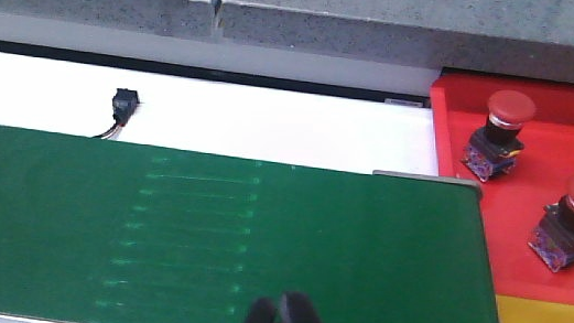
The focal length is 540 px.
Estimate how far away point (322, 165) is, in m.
0.50
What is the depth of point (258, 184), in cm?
38.1
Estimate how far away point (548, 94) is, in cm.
52.4
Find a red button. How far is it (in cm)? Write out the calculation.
Location: (511, 106)
Opposite edges: (488, 107), (535, 107)
Apparent size = 535 − 488 = 47 px
Physical size ≈ 3.7 cm
Distance = focal length × physical size / apparent size = 540 × 3.7 / 47 = 42.5 cm
